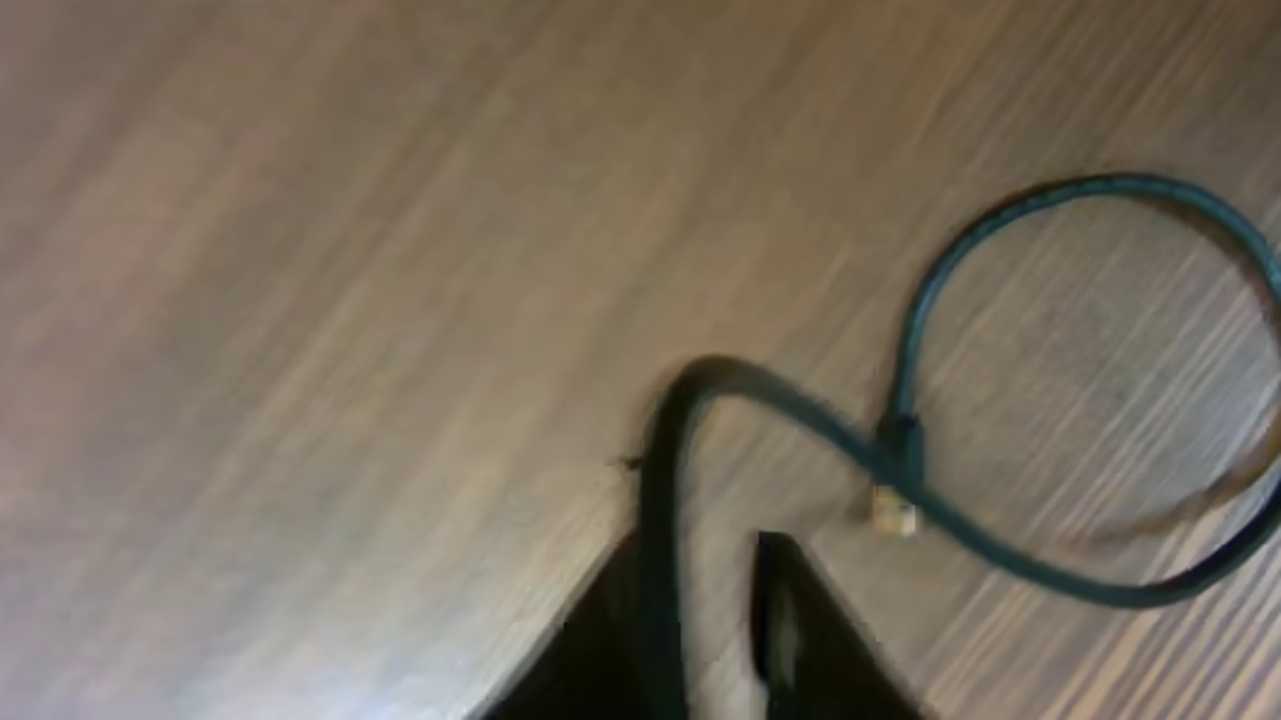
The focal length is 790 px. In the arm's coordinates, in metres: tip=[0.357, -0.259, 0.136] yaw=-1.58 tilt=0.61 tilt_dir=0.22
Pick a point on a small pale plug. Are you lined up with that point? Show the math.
Small pale plug: at (896, 506)
Going straight down, the gripper lands at: (788, 473)
Offset right in the picture ~ 0.031 m
Offset up in the picture ~ -0.009 m
Picture right, in the arm's axes = (cos(yaw), sin(yaw)) = (cos(-1.58), sin(-1.58)) = (-0.009, -1.000)
Picture up, in the arm's axes = (-sin(yaw), cos(yaw)) = (1.000, -0.009)
Move = offset right * picture right + offset up * picture up = 0.031 * (-0.009, -1.000) + (-0.009) * (1.000, -0.009) = (-0.009, -0.031) m
Goal = tip + move = (0.357, -0.259) + (-0.009, -0.031) = (0.348, -0.290) m
Distance to move = sqrt((-0.009)**2 + (-0.031)**2) = 0.032 m
Lined up (within 0.02 m)? 0.032 >= 0.02, so no
